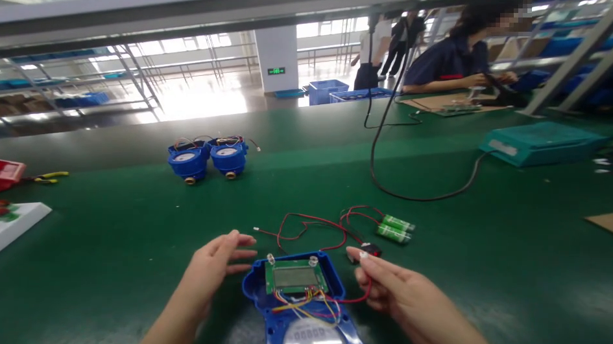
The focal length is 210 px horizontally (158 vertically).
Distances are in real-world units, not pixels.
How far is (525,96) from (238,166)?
3.809ft

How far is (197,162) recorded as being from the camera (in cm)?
50.3

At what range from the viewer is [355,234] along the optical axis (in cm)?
41.1

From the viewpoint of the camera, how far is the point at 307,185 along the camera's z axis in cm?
53.2

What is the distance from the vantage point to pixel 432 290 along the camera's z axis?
0.254m

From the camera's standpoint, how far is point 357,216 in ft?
1.437

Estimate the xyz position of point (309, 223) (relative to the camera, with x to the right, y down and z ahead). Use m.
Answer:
(0.002, 0.132, 0.429)

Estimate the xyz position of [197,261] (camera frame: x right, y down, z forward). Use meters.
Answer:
(-0.137, 0.150, 0.253)

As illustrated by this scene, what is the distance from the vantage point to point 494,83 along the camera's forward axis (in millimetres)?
961

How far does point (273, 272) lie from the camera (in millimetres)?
255

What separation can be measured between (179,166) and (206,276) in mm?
365

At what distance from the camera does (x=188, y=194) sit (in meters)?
0.499

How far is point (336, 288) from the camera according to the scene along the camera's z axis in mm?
253

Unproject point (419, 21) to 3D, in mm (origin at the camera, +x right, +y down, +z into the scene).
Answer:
(2078, -3770, 4060)
